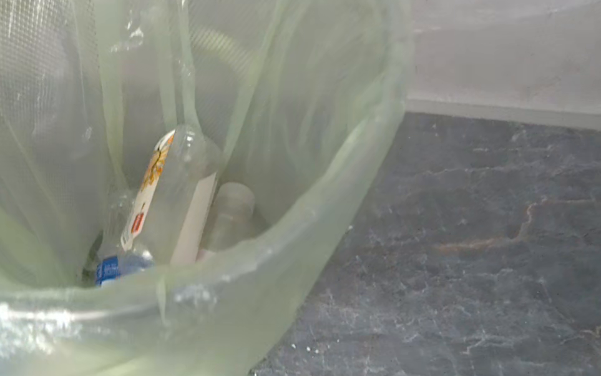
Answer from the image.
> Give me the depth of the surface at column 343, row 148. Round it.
It's about 0.16 meters away.
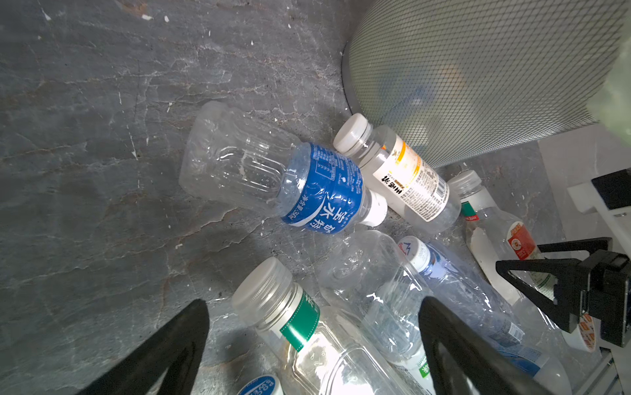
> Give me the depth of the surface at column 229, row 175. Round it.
It's about 0.13 meters away.
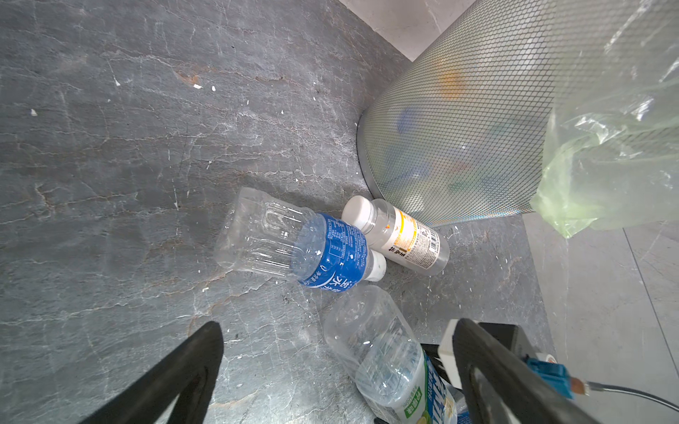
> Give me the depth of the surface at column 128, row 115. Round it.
It's about 0.19 meters away.
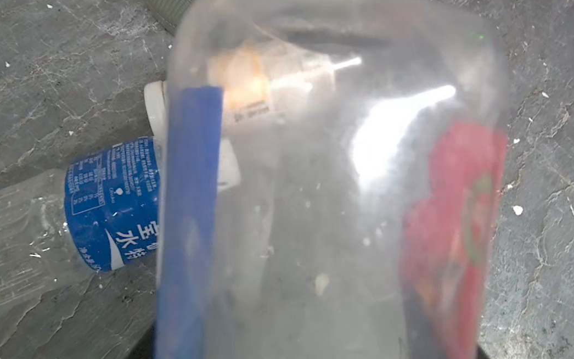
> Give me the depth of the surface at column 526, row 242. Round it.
It's about 0.28 meters away.
